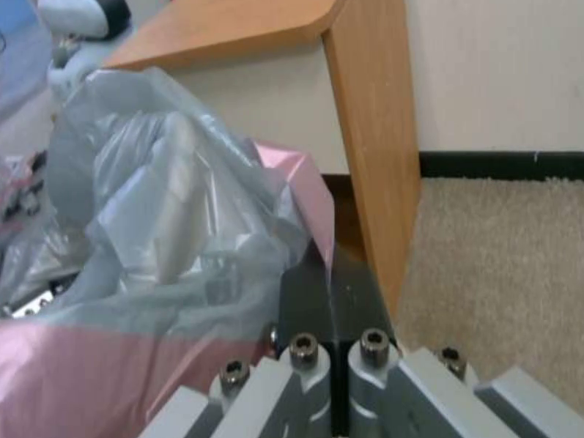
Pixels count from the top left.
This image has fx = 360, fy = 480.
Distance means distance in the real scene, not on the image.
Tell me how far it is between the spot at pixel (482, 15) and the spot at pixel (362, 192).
35.8 centimetres
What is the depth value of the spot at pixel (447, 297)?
64.7 centimetres
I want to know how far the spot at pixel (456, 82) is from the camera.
68.5 centimetres
